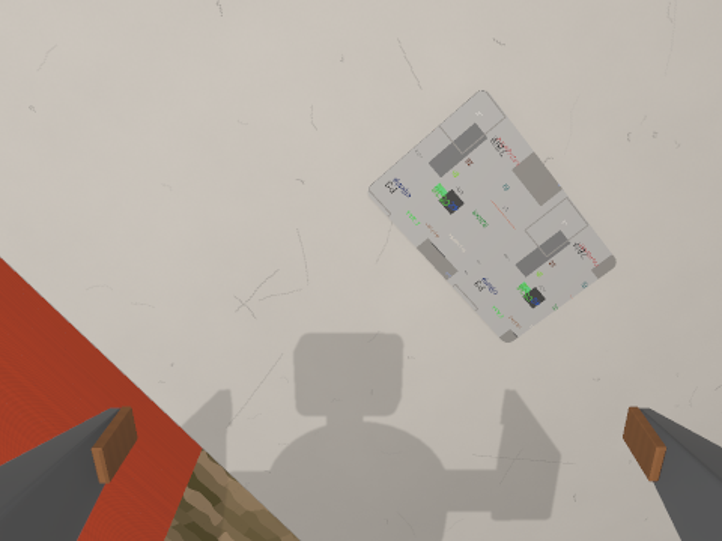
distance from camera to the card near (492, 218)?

19.7 centimetres

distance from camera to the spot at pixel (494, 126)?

18.4 centimetres

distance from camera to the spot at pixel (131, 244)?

20.5 centimetres

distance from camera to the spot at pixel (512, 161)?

18.9 centimetres

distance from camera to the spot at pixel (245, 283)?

21.1 centimetres

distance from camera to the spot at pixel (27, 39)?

17.9 centimetres

